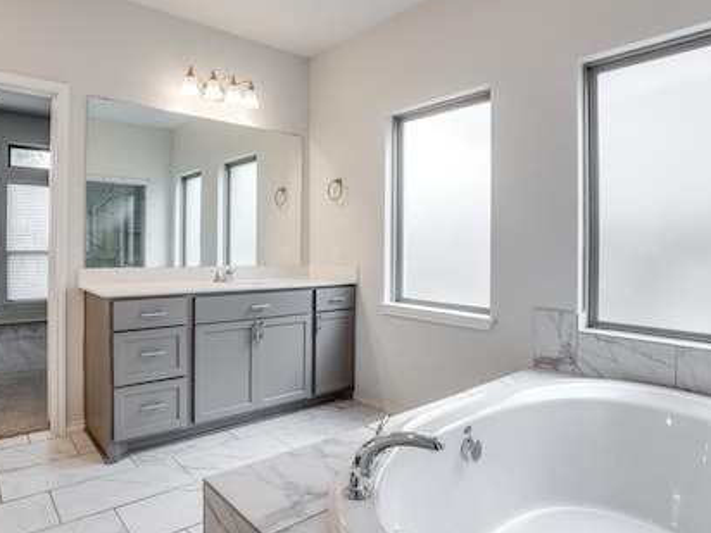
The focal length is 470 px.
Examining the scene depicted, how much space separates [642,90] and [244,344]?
2266 millimetres

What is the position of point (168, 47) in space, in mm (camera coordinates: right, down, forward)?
(-1183, -1381, 2722)

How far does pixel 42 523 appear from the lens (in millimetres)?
1654

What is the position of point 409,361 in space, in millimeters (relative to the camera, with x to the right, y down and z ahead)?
(298, 566, 2958)

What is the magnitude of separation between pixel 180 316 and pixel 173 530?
1003 mm

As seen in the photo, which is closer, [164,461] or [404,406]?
[164,461]

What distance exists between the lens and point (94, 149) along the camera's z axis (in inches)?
97.1

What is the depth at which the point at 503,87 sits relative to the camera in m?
2.49

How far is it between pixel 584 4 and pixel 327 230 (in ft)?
6.39

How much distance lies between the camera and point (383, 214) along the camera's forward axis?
3.08 metres

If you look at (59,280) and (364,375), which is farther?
(364,375)

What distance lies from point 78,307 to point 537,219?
96.0 inches

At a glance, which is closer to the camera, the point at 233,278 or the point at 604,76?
the point at 604,76

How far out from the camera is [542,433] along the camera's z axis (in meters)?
1.93

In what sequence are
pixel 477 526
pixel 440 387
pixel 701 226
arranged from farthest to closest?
1. pixel 440 387
2. pixel 701 226
3. pixel 477 526

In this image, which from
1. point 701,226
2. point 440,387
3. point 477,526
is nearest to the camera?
point 477,526

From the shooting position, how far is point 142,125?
2.67m

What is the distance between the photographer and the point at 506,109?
2477 millimetres

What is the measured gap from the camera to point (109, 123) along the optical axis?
2529 mm

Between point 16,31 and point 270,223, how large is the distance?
6.27 feet

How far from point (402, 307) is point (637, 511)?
1.46 m

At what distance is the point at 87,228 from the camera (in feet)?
8.04

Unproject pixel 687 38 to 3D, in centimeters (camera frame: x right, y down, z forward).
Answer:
(130, -92, 208)
